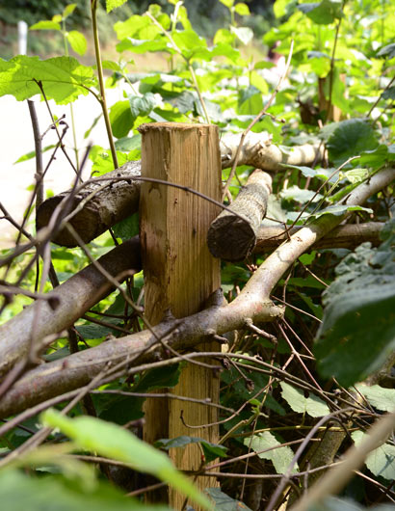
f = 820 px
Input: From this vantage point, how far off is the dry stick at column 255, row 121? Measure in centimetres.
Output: 112 centimetres
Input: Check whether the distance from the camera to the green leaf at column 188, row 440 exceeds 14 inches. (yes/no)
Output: Yes
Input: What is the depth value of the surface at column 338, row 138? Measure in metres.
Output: 1.38 metres
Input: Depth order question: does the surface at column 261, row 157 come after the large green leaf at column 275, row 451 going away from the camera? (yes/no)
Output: Yes
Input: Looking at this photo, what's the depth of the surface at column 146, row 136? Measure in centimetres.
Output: 87 centimetres
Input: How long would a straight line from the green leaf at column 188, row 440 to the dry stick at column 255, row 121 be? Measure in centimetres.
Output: 50 centimetres
